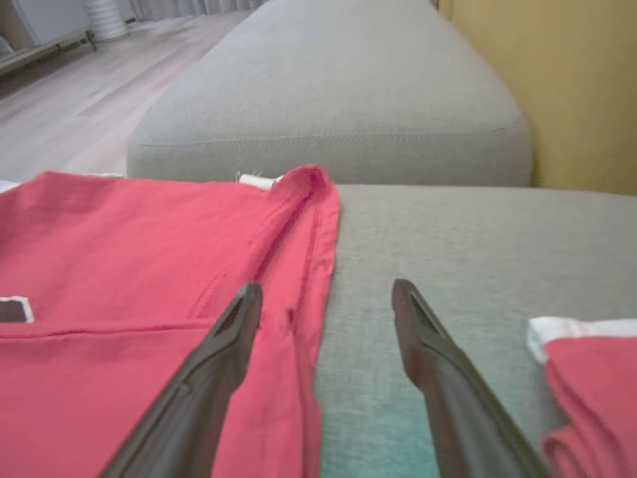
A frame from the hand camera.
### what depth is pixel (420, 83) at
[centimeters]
about 44.1cm

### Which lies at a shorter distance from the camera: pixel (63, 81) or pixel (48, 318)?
pixel (48, 318)

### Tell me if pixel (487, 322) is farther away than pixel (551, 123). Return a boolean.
false

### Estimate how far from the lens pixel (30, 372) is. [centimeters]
about 13.3cm

